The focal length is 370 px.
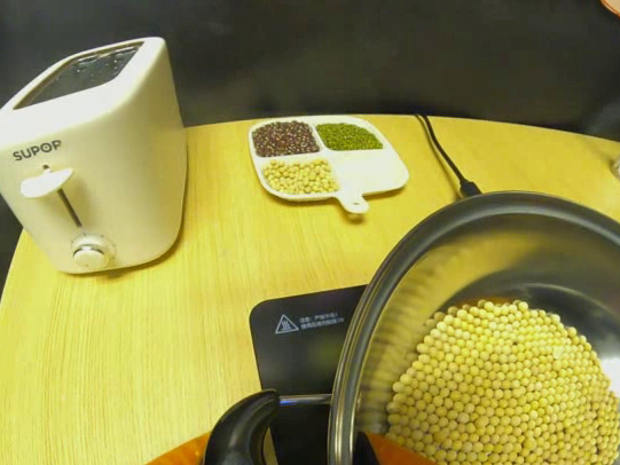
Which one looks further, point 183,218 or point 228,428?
point 183,218

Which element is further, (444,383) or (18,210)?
(18,210)

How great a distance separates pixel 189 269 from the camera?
0.281 m

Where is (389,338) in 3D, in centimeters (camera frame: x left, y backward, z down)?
(-3.8, -16.5, 5.6)

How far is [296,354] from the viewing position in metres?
0.195

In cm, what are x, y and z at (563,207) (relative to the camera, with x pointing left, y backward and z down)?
(-14.5, -17.4, -2.2)

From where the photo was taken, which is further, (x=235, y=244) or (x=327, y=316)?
(x=235, y=244)

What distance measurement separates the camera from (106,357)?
21.9 cm

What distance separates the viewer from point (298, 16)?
33.9 cm

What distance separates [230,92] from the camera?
40.3 cm

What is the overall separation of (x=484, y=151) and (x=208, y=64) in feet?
1.198

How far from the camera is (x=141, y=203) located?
9.24 inches

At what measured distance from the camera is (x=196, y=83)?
38.0 cm

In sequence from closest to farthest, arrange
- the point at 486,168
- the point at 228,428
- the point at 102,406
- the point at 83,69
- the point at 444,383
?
the point at 228,428
the point at 444,383
the point at 102,406
the point at 83,69
the point at 486,168

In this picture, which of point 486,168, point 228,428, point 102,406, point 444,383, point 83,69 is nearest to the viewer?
point 228,428

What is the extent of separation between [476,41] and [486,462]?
0.508 meters

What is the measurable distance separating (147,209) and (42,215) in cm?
7.7

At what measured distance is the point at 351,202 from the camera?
12.89 inches

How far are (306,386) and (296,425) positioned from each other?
0.088 feet

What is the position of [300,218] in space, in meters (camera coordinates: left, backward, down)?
(0.008, -0.330, -0.015)

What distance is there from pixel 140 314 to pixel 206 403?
0.094 m

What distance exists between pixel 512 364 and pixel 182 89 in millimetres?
432

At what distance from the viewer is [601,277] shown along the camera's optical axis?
0.595 ft
